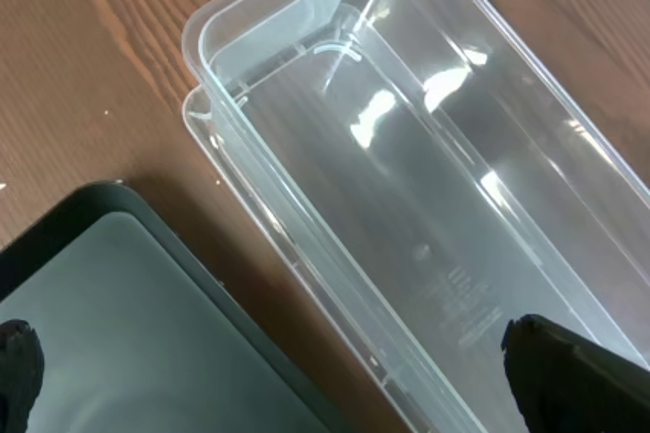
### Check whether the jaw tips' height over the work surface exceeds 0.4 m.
no

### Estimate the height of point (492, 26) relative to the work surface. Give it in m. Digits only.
0.044

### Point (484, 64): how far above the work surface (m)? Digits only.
0.016

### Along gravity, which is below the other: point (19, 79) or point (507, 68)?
point (19, 79)

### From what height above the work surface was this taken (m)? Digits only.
0.296

